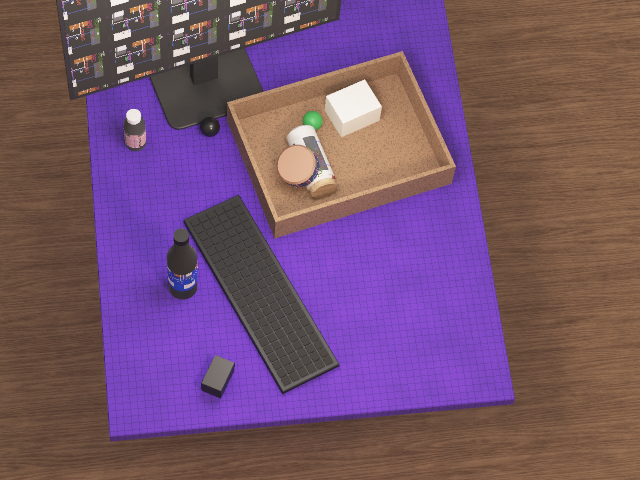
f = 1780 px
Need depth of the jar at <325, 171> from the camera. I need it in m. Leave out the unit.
3.71
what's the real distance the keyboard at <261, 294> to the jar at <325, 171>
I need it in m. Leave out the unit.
0.30
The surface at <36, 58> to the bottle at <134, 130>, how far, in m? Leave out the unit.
0.98
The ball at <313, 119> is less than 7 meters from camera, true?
yes
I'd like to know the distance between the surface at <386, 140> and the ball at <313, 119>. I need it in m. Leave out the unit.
0.17
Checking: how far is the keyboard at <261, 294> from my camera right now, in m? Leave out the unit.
3.62
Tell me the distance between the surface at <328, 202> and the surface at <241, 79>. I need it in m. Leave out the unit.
0.38
